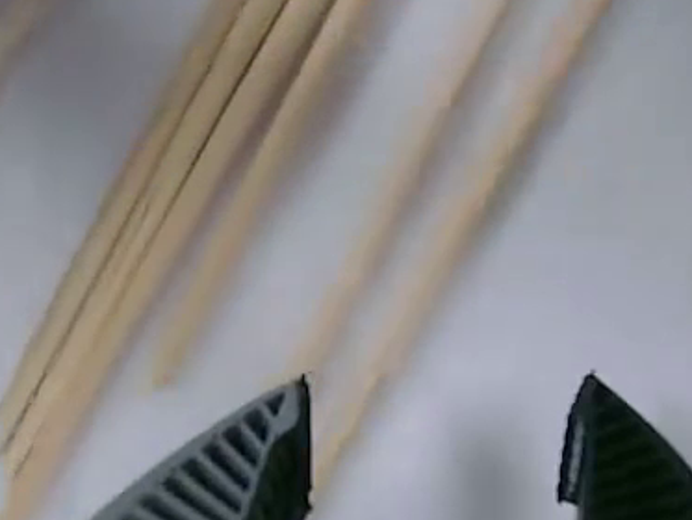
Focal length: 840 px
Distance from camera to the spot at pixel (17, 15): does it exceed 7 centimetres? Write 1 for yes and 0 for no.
1

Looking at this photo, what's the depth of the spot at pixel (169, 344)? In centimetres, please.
That's 17.6 centimetres.

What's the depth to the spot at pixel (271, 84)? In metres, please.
The depth is 0.153 metres.

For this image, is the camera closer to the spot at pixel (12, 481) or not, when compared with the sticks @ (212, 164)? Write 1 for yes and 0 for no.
0

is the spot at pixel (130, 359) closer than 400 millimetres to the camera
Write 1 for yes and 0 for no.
1

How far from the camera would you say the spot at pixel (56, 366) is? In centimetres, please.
Roughly 18.1 centimetres from the viewpoint.

